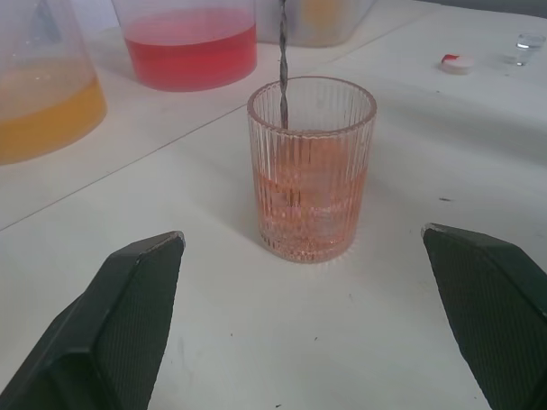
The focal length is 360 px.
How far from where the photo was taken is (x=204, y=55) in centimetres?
40.0

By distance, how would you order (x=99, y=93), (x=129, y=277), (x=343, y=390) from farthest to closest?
(x=99, y=93) → (x=343, y=390) → (x=129, y=277)

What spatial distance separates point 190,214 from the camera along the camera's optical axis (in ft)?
0.892

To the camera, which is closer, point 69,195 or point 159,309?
point 159,309

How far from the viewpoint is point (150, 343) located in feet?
0.250

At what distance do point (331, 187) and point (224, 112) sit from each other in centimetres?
24.0

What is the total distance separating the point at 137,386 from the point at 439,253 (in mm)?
77

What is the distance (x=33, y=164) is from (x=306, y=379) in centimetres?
32.0

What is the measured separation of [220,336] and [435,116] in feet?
0.978

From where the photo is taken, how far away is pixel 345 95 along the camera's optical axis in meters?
0.205

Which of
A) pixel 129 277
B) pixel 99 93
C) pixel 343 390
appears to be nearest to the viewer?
pixel 129 277

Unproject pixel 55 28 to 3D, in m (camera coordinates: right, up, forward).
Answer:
(-0.200, 0.162, 0.324)

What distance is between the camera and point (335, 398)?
16.7 cm

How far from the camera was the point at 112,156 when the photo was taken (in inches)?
13.64

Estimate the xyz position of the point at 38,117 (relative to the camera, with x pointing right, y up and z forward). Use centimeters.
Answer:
(-21.5, 8.0, 32.4)

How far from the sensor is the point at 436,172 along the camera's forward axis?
0.290 m

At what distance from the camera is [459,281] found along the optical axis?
0.275ft

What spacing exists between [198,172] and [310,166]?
15.9 cm

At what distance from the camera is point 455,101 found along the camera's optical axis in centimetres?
38.0

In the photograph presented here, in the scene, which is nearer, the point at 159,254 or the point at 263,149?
the point at 159,254

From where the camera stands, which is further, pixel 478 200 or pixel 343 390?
pixel 478 200

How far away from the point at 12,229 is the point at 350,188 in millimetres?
260

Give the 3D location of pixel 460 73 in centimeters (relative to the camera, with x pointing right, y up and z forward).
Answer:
(22.6, 15.9, 42.9)
